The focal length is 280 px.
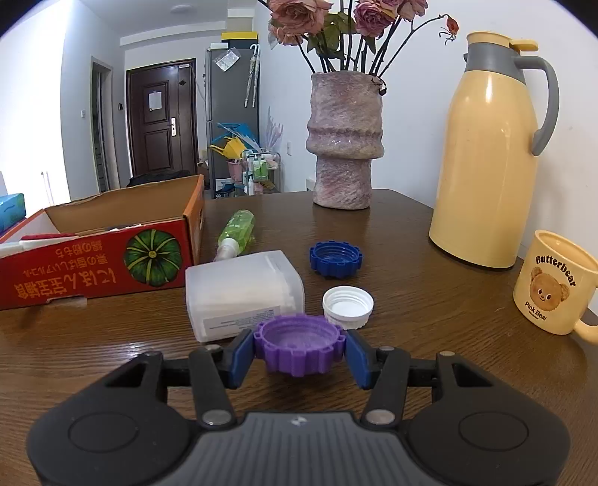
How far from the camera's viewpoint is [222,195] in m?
2.476

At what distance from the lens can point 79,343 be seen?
17.4 centimetres

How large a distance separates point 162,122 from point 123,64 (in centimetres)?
131.5

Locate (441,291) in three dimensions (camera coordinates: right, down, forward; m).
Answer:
(0.140, 0.022, 0.252)

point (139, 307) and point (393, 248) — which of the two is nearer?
point (139, 307)

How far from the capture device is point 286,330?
0.467 ft

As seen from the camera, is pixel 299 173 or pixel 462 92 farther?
pixel 299 173

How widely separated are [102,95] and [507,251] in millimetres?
4368

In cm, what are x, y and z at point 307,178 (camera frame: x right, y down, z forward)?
(3.6, -48.2, 143.0)

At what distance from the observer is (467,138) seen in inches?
9.98

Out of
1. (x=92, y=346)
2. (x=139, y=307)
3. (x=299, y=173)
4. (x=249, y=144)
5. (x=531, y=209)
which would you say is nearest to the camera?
(x=92, y=346)

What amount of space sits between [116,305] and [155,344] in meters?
0.078

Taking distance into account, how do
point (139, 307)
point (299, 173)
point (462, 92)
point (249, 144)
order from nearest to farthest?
1. point (139, 307)
2. point (462, 92)
3. point (299, 173)
4. point (249, 144)

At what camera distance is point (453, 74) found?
0.416 meters

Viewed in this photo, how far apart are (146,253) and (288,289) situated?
13.7 cm

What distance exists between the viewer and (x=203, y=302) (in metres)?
0.177

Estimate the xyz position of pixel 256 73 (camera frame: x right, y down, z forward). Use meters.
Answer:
(-0.440, -1.975, 2.267)

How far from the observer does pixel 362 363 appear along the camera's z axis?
95mm

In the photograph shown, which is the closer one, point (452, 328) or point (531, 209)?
point (452, 328)

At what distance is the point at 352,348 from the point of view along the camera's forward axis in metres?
0.111

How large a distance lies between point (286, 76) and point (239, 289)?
6.012ft

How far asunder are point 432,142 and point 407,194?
165 millimetres

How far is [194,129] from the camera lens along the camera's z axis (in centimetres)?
373.8
